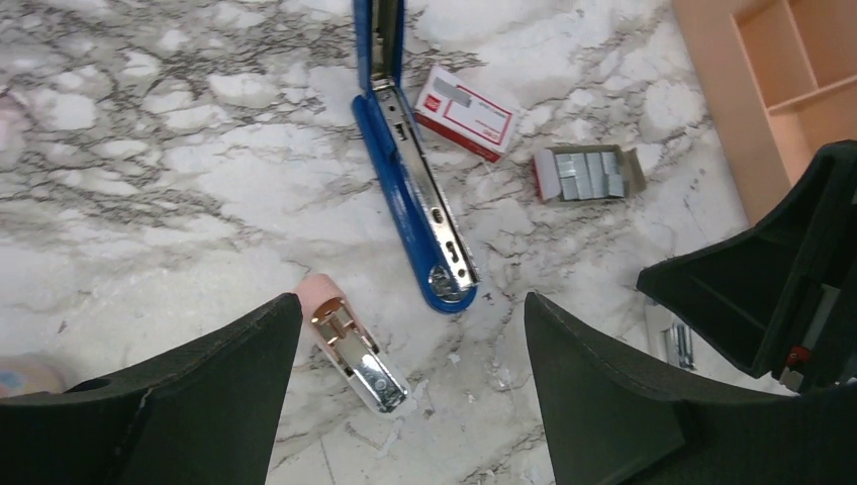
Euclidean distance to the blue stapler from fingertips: 11 cm.
